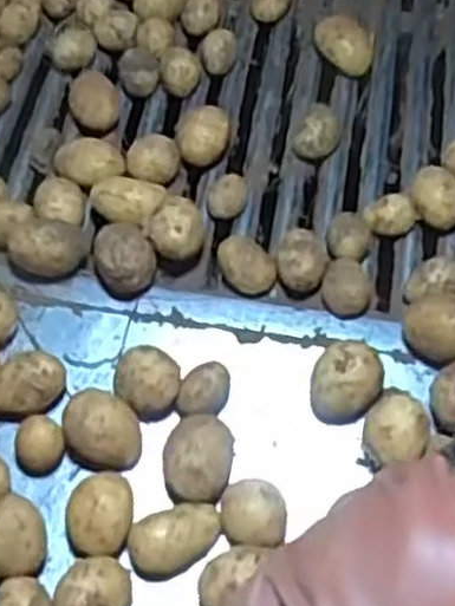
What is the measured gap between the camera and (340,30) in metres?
0.71

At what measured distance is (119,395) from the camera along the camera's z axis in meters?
0.57

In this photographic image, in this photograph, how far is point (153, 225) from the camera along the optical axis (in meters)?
0.60

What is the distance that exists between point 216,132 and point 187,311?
0.14 m

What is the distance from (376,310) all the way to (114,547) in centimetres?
24.4

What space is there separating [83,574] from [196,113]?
342 mm

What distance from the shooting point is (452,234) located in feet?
2.09

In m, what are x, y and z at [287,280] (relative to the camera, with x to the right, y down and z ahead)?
(0.043, -0.017, 0.631)

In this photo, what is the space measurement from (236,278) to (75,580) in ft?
0.76

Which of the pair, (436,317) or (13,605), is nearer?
(13,605)

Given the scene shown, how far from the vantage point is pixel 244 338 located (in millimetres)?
619

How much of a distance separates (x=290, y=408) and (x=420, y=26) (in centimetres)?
38.4

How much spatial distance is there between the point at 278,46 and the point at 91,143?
200mm

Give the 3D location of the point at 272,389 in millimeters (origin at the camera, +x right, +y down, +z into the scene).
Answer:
(31, 60, 622)

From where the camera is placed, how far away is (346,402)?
564mm

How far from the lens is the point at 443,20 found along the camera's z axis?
78.2 cm

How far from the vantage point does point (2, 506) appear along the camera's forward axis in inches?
20.87

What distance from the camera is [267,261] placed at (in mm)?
630

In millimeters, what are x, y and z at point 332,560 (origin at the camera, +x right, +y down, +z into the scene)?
(37, 92, 326)
